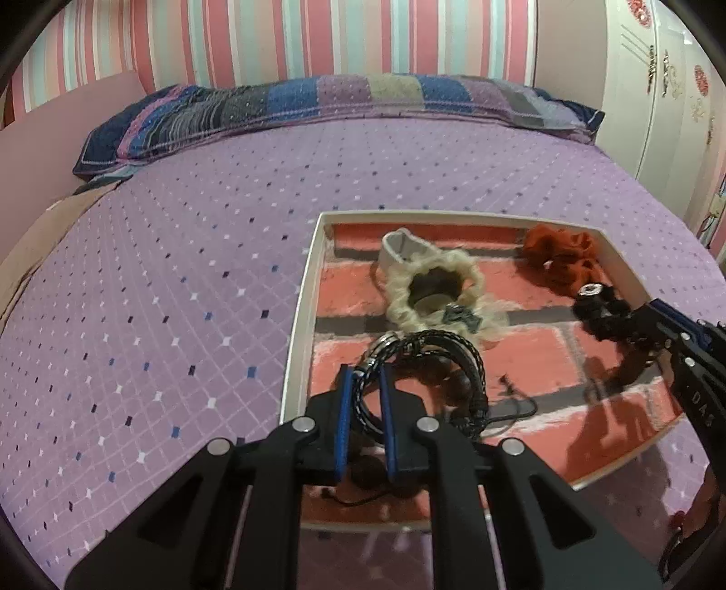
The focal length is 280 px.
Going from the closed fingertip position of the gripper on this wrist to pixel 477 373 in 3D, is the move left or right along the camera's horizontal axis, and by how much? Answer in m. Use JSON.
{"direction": "right", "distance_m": 0.059}

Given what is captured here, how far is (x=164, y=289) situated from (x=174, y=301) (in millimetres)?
30

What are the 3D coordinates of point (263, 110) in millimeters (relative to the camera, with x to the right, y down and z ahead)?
(-311, -585, 687)

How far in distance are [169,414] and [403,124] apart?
0.789 meters

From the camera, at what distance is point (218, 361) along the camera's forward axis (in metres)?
0.181

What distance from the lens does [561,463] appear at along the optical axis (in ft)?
0.392

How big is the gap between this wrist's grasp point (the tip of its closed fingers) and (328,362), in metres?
0.055

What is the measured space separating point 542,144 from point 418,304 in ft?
2.621

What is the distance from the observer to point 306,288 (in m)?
0.188

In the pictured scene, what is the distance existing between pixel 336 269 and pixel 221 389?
0.450 ft

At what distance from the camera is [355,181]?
37.0cm

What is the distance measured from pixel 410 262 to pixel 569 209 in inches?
13.92

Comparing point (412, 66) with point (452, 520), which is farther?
point (412, 66)

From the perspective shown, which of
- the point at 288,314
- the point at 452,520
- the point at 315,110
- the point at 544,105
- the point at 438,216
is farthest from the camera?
the point at 544,105

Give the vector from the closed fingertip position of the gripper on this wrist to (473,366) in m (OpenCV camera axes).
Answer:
(0.057, 0.000, 0.002)

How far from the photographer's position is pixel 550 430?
0.447 ft

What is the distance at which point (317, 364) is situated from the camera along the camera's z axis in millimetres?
179

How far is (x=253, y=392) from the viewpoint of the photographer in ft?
0.543

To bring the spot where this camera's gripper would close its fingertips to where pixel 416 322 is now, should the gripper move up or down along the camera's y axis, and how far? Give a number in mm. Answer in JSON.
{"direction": "up", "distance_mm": 21}

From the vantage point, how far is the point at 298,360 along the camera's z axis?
15.6 cm

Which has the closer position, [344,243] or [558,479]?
[558,479]

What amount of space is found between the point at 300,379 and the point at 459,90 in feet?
3.207

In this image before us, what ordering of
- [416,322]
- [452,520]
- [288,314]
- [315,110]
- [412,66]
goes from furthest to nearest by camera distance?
[412,66] → [315,110] → [288,314] → [416,322] → [452,520]

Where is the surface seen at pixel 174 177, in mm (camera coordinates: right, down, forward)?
(-444, -283, 500)

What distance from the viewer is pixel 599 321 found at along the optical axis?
177 millimetres

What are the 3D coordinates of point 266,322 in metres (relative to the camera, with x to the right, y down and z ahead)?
(-0.074, 0.018, 0.205)

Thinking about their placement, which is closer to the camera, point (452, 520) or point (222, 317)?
point (452, 520)
